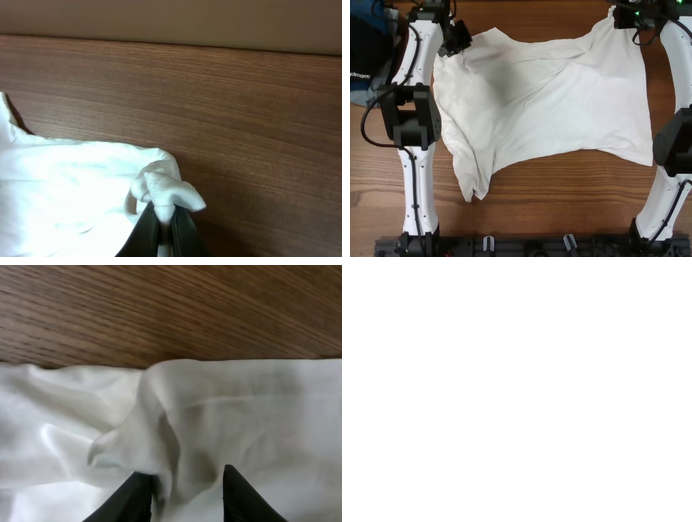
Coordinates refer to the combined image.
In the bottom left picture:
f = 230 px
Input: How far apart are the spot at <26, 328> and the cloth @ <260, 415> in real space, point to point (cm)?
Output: 11.9 cm.
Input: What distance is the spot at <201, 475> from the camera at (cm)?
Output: 11.8 cm.
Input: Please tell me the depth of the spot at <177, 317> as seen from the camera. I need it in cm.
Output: 11.1 cm.
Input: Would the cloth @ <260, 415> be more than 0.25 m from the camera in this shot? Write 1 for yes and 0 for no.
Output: 0
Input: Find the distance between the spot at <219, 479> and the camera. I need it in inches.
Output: 4.8 in.
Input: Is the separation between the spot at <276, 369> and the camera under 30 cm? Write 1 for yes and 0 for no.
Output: 1
